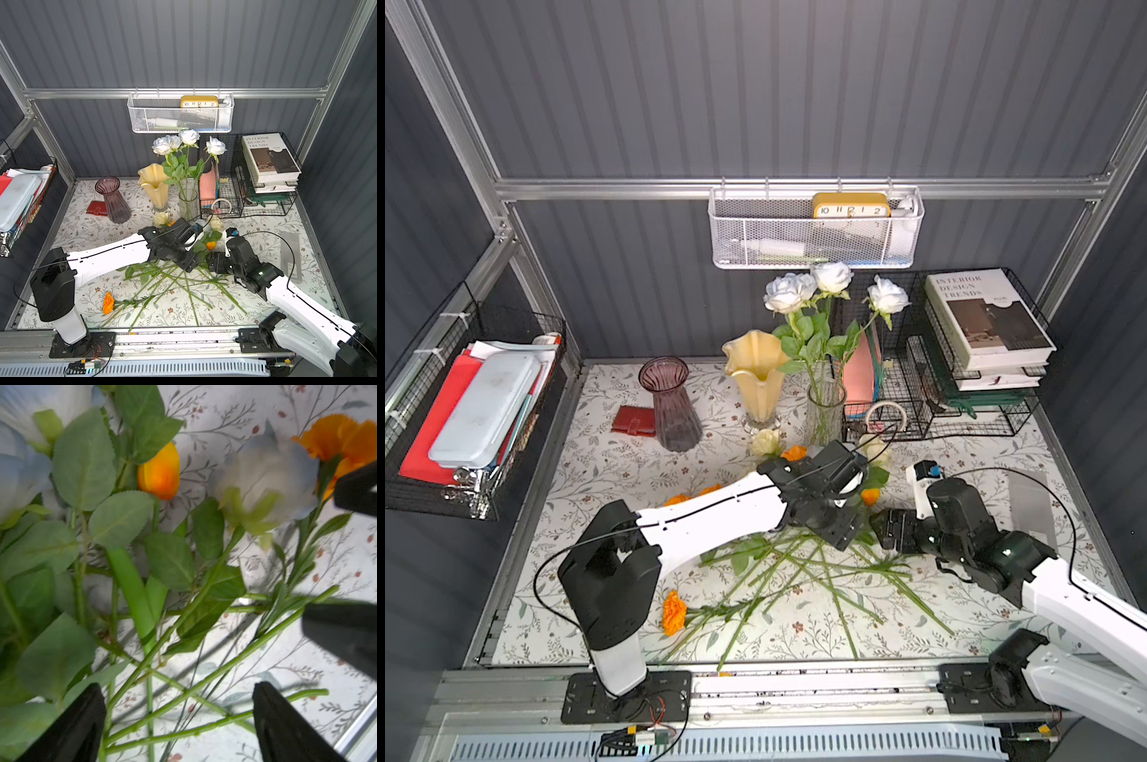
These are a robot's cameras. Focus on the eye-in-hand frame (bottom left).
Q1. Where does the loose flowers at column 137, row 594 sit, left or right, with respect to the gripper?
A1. left

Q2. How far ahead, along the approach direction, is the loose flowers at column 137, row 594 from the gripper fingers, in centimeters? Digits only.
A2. 7.1

